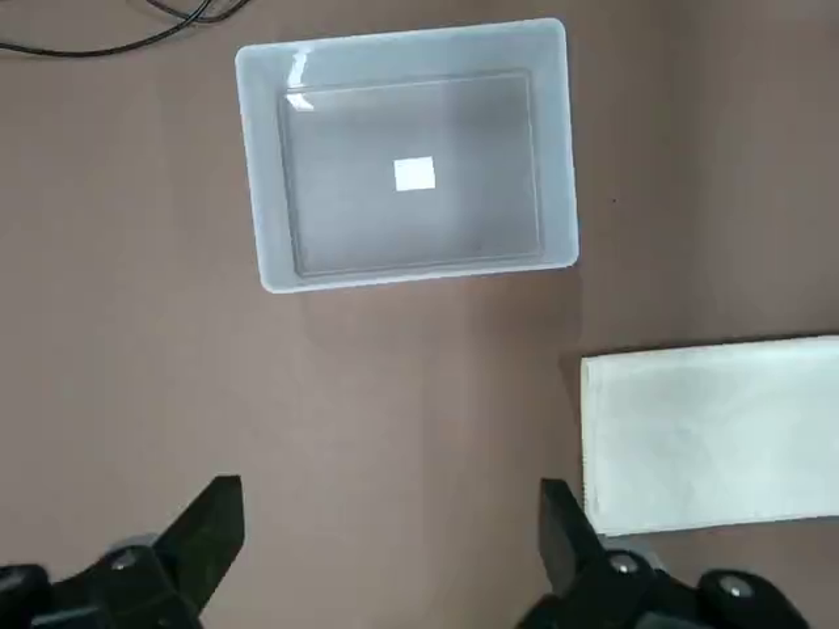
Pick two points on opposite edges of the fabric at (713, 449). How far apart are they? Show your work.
Actual span ≈ 22.8 cm
Edge pixels: (705, 348), (720, 524)
Apparent span = √((720 − 705)² + (524 − 348)²) = 177 px
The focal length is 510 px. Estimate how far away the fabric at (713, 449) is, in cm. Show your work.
Depth = focal length × actual span ÷ apparent span = 510 × 22.8 ÷ 177 = 65.7 cm
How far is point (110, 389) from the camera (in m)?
0.626
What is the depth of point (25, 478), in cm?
63.7
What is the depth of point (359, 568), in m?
0.651
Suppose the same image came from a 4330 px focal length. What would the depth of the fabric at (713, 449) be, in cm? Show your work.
Depth = focal length × actual span ÷ apparent span = 4330 × 22.8 ÷ 177 = 557.8 cm
